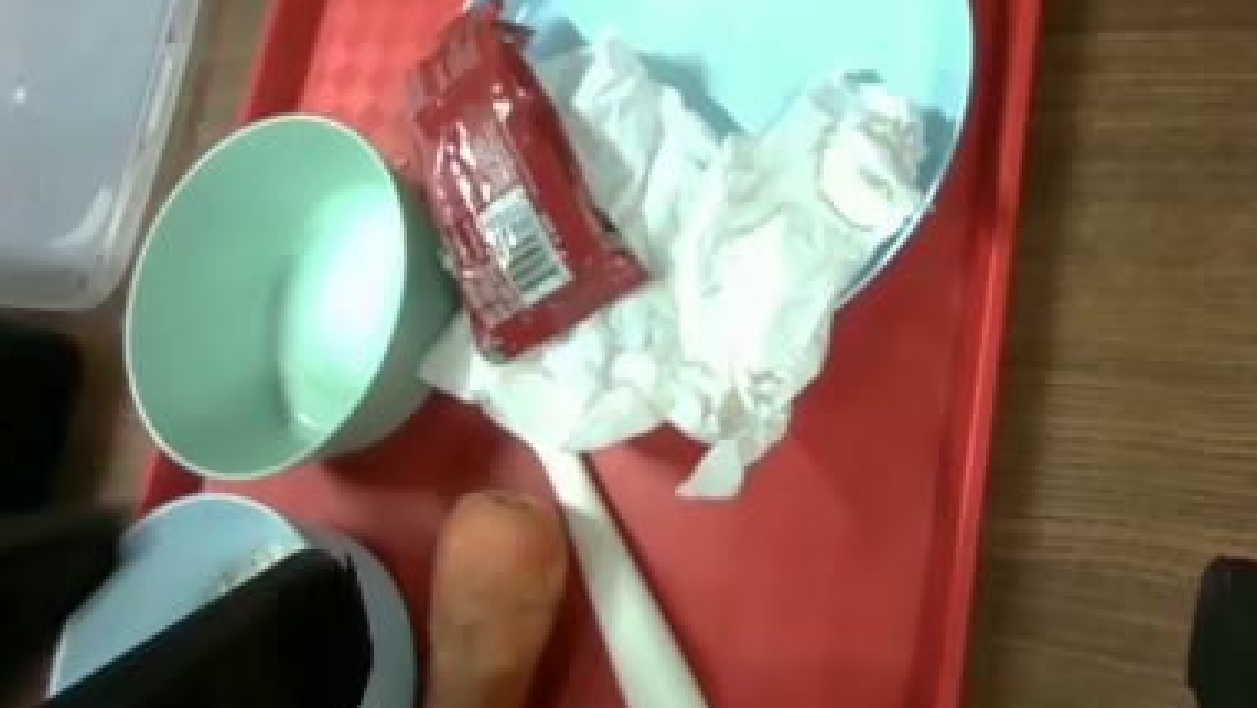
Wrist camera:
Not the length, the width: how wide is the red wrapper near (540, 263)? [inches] 1.9 inches
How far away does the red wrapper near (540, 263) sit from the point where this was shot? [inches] 12.5 inches
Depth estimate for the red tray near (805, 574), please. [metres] 0.304 metres
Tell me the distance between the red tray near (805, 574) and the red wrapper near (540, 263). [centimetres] 11.8 centimetres
